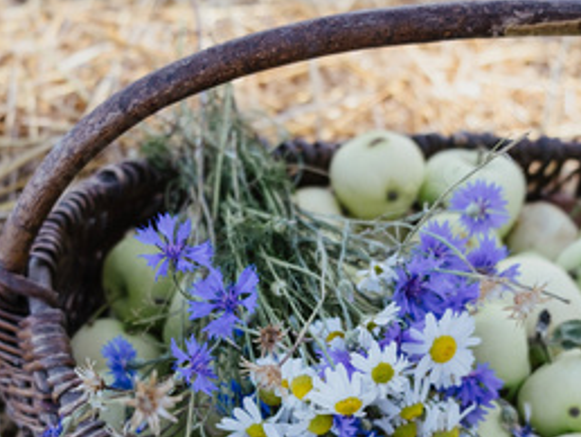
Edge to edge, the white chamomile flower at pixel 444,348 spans 4.1cm.
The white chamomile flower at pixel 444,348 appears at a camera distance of 80.4cm.
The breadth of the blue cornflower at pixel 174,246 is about 4.4cm.
